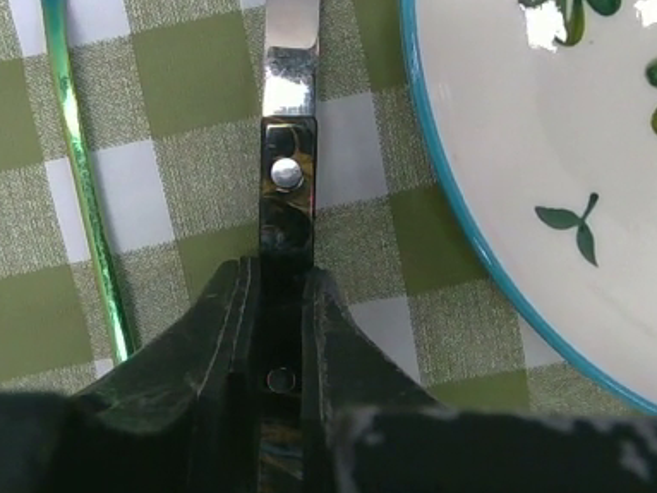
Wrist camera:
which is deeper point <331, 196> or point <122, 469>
point <331, 196>
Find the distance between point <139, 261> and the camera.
roughly 15.4 centimeters
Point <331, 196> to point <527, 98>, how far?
roughly 4.8 centimeters
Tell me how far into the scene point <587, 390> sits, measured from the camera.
roughly 16.6 centimeters
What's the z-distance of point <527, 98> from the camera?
roughly 14.4 centimeters
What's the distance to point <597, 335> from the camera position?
roughly 14.9 centimeters
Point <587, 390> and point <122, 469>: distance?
roughly 14.7 centimeters
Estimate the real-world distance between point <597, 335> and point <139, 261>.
roughly 10.3 centimeters
